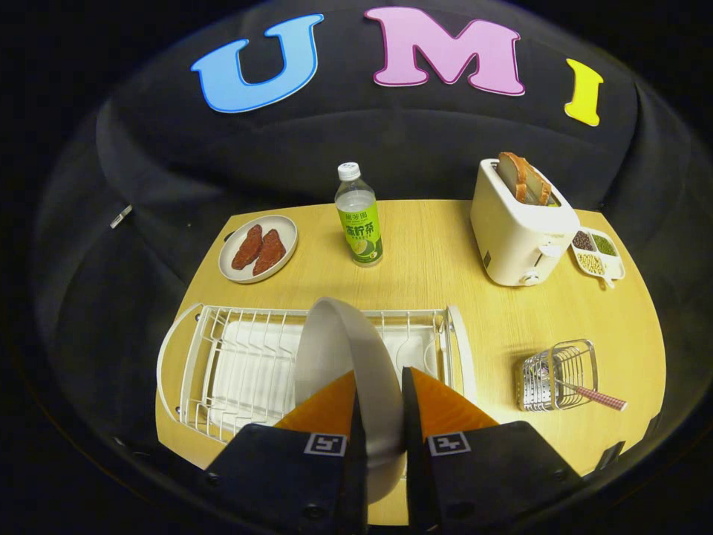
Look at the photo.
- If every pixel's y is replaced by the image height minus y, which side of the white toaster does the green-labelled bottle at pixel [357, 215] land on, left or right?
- Left
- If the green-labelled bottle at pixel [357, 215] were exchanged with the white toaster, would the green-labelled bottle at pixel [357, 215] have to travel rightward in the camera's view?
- Yes
